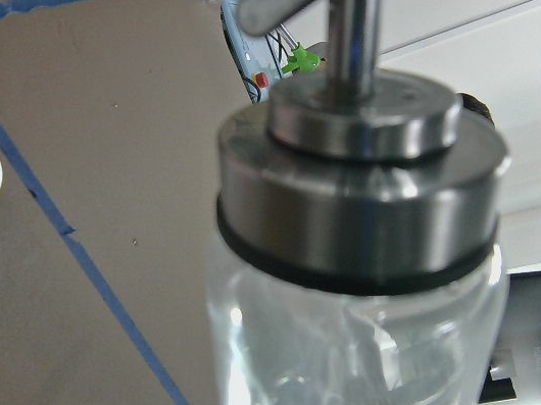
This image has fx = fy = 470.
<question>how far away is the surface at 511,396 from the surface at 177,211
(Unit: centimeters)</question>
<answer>86.9</answer>
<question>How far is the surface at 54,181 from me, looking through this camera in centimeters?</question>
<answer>29.3</answer>
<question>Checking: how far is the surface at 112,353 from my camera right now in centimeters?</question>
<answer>30.0</answer>
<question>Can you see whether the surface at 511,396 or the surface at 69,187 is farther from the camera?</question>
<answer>surface at 511,396</answer>
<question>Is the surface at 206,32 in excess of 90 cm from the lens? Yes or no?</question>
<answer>No</answer>
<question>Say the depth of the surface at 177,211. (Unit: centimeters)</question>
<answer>40.8</answer>
